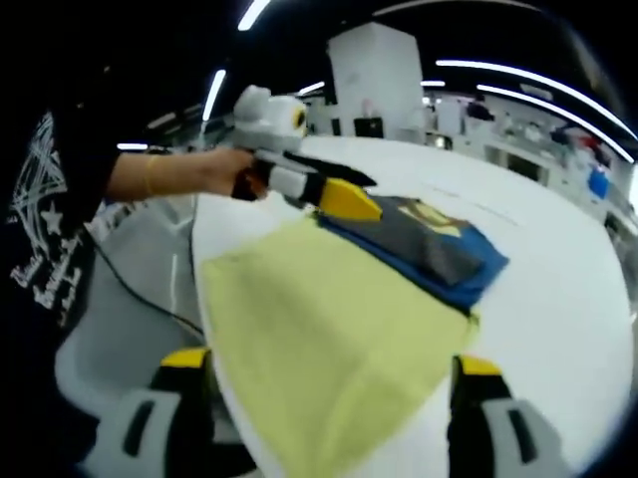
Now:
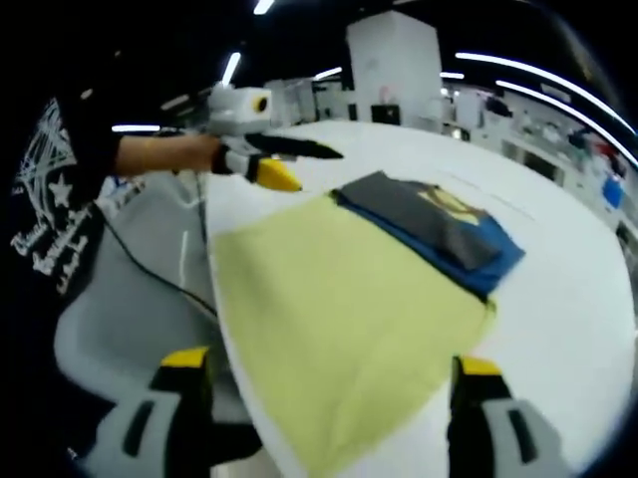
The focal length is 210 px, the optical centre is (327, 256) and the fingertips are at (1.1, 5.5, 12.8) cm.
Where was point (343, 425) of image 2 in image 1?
[331, 438]
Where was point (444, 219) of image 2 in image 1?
[424, 233]
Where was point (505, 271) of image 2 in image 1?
[489, 282]
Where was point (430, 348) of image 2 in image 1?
[413, 364]
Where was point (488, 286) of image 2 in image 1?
[471, 299]
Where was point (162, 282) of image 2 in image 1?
[153, 307]
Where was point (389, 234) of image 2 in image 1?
[369, 253]
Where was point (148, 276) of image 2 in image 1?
[138, 302]
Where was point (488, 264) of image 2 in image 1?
[471, 277]
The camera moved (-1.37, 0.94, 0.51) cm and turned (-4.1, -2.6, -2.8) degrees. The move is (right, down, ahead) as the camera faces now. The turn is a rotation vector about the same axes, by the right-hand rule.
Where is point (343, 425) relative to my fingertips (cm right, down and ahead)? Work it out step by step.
Same point in image 1: (331, 438)
Lens distortion: too large to triangulate
Depth ≈ 12.3 cm
Right of the camera ≈ 1.2 cm
Down from the camera ≈ 13.1 cm
From the fingertips = (right, down, depth) - fingertips = (1.2, 13.1, 12.3) - (1.1, 5.5, 12.8) = (0.1, 7.6, -0.5) cm
Would closing now pinch that exact spot? no
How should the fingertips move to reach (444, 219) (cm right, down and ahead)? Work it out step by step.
Same point in image 1: (424, 233)
Lens distortion: too large to triangulate
Depth ≈ 28.7 cm
Right of the camera ≈ 18.2 cm
Down from the camera ≈ -5.8 cm
From the fingertips = (right, down, depth) - fingertips = (18.2, -5.8, 28.7) - (1.1, 5.5, 12.8) = (17.1, -11.3, 15.9) cm
Would closing now pinch that exact spot? no
